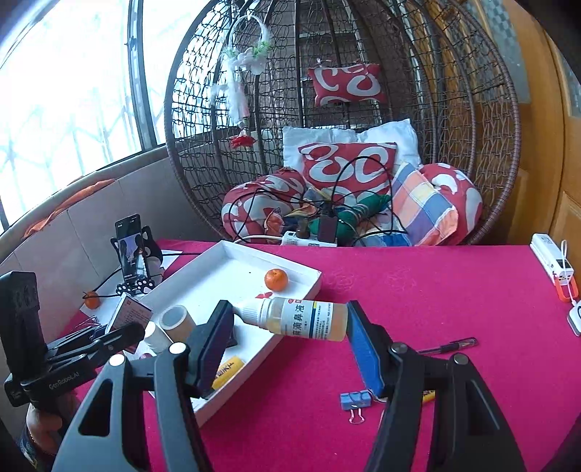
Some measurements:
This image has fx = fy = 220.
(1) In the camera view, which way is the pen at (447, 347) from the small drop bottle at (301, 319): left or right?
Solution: right
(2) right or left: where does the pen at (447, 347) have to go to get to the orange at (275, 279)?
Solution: left
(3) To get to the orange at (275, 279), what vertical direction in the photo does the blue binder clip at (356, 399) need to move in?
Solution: up
